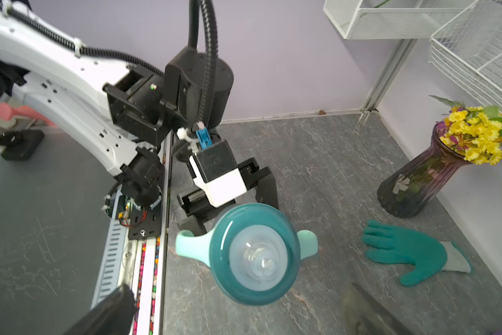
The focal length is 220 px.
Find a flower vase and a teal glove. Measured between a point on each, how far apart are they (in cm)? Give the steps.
Flower vase: at (405, 192), depth ≈ 50.9 cm
Teal glove: at (403, 246), depth ≈ 49.6 cm
Offset across the image ≈ 11.2 cm
Depth offset = 50.9 − 49.6 = 1.3 cm
Straight-line distance = √(offset across the image² + depth offset²) = √(11.2² + 1.3²) = 11.3 cm
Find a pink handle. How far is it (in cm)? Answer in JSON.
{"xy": [6, 112], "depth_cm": 56.5}
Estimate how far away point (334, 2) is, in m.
0.503
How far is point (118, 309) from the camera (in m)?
0.085
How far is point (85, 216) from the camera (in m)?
0.533
